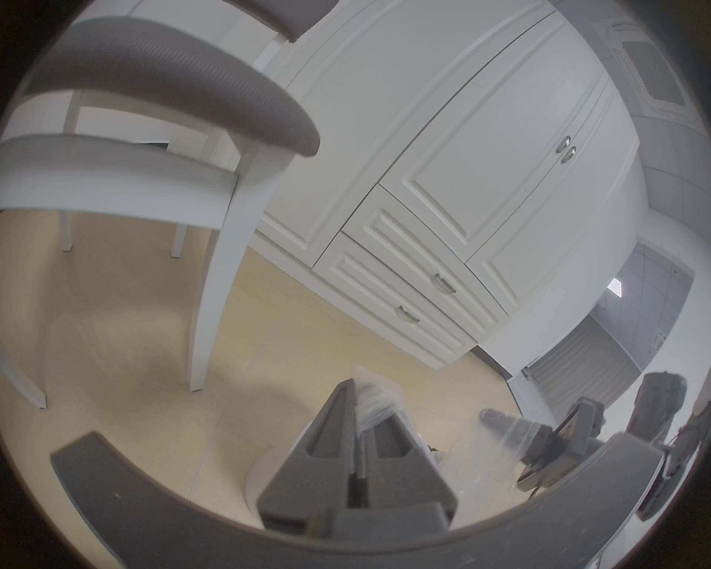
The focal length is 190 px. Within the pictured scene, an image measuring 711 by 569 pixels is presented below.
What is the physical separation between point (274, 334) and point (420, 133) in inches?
27.27

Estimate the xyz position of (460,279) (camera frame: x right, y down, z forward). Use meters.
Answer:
(0.381, -0.021, 0.636)

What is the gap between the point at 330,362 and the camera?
544 millimetres

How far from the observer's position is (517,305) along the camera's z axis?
66.9 cm

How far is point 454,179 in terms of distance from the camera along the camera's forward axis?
0.488m

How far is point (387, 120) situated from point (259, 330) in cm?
67.3

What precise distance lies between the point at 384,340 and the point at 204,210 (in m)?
0.791

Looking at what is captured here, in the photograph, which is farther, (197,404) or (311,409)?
(311,409)

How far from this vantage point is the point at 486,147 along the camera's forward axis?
42.5 centimetres

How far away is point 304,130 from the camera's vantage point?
0.281 feet

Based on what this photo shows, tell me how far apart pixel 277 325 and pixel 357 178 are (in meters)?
0.484

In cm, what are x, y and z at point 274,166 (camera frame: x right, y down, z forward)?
(-5.1, -7.5, 10.4)

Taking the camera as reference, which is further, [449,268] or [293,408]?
[449,268]

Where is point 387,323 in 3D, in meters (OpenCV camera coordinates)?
(0.134, 0.159, 0.775)

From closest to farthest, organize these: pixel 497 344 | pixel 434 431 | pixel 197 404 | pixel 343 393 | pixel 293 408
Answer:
pixel 343 393
pixel 197 404
pixel 293 408
pixel 434 431
pixel 497 344

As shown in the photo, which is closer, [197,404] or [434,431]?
[197,404]

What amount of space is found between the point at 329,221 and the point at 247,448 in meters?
0.612

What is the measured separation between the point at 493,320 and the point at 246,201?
0.927 metres

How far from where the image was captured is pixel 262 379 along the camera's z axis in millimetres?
378

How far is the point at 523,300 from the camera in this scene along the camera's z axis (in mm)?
655

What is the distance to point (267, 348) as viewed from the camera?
44.5 centimetres

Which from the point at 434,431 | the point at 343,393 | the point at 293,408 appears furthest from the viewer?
the point at 434,431

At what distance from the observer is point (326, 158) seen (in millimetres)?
494
